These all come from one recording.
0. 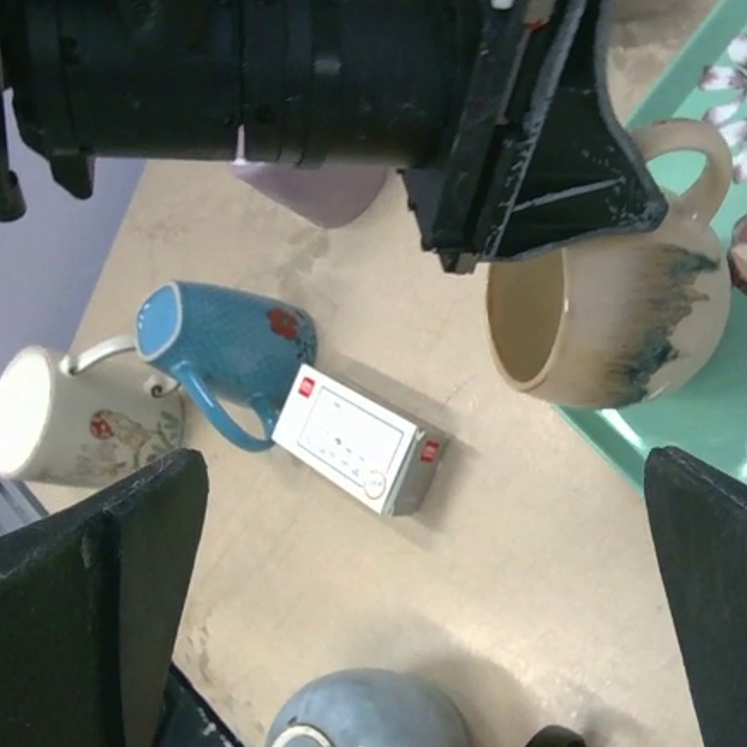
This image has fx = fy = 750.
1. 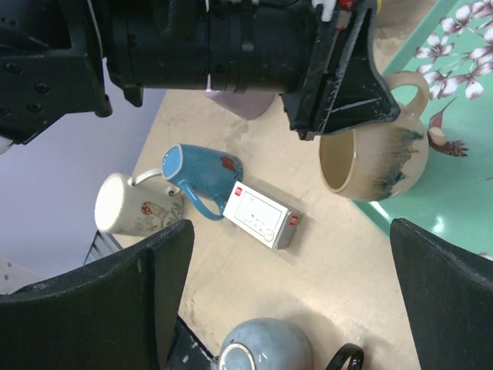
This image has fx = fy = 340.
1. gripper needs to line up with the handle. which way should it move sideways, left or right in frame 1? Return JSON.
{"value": "right"}
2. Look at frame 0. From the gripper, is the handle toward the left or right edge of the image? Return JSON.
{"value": "right"}
